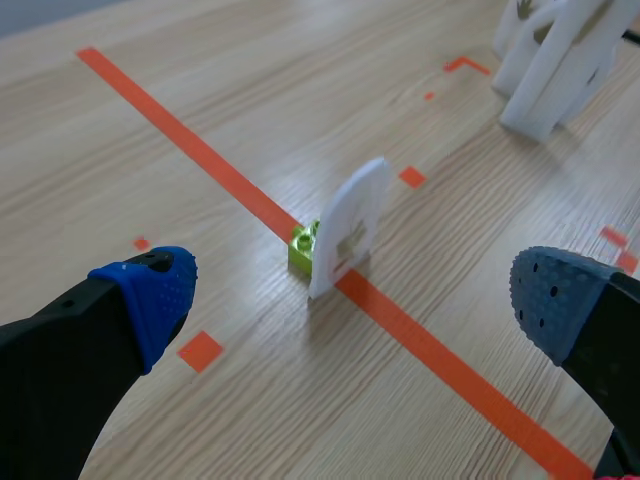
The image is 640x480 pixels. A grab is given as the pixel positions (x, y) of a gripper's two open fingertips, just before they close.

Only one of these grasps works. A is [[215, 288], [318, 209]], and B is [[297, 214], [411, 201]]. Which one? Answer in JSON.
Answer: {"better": "B", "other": "finger_hits_object"}

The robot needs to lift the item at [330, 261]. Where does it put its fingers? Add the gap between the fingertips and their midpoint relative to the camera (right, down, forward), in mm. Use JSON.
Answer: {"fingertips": [[301, 249], [397, 190]], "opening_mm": 74, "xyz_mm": [17, -17, 226]}

